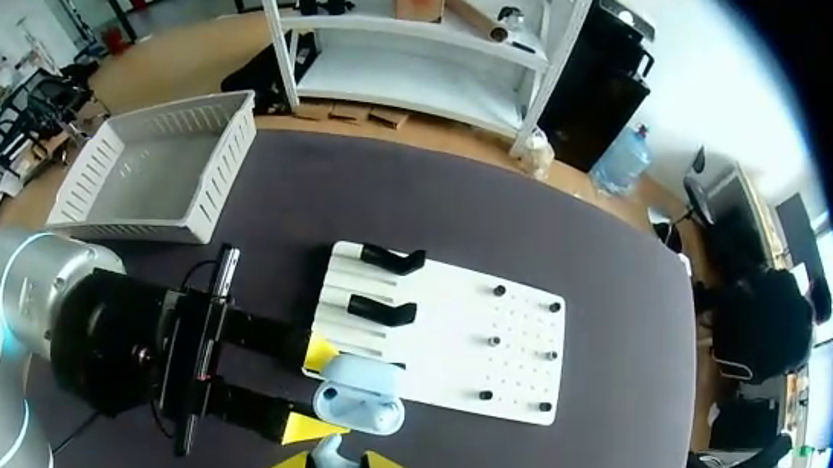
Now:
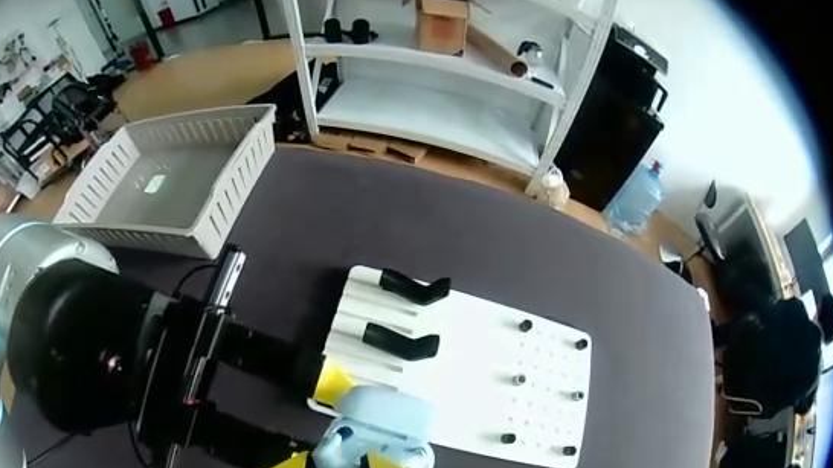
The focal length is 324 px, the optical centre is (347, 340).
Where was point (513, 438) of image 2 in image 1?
[490, 395]
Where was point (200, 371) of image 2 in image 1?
[209, 351]
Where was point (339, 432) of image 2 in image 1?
[326, 393]
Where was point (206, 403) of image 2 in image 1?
[216, 377]
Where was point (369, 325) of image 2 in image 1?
[353, 296]
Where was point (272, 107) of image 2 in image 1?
[251, 93]
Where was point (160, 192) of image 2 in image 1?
[149, 184]
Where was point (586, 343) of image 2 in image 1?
[560, 306]
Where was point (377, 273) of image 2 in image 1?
[358, 248]
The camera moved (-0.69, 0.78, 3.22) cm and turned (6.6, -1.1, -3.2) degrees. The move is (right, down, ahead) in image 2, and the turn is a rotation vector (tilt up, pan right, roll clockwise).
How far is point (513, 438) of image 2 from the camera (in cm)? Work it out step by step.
In image 1: (490, 395)
Lens distortion: too large to triangulate
Depth by eye ≈ 26.9 cm
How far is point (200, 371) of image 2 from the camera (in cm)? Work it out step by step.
In image 1: (209, 351)
Lens distortion: too large to triangulate
Depth by eye ≈ 14.5 cm
